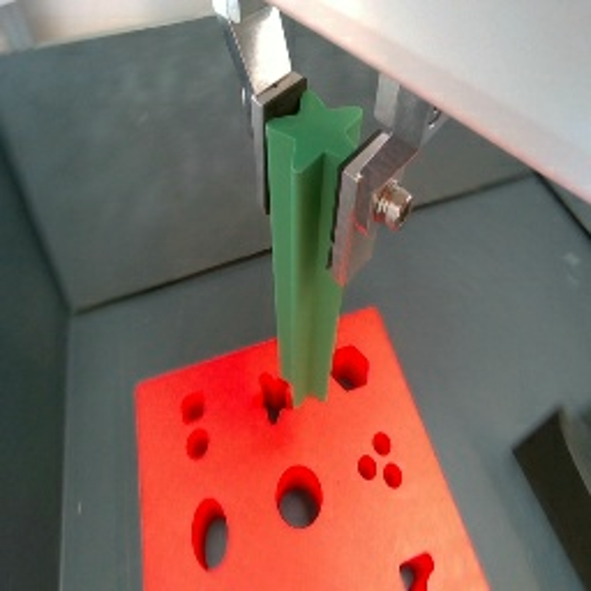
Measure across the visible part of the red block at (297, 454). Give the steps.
True size ~ 23.3 cm
Opposite edges: (139, 461), (429, 449)
Size in pixels = sqrt((429 - 139)**2 + (461 - 449)**2) = 290 px
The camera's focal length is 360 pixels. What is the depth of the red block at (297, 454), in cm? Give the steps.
Distance = focal length * true size / size in pixels = 360 * 23.3 / 290 = 28.9 cm
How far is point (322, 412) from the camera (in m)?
0.306
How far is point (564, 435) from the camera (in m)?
0.282
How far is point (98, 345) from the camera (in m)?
0.391
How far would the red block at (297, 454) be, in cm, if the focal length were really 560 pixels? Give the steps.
Distance = focal length * true size / size in pixels = 560 * 23.3 / 290 = 45.0 cm
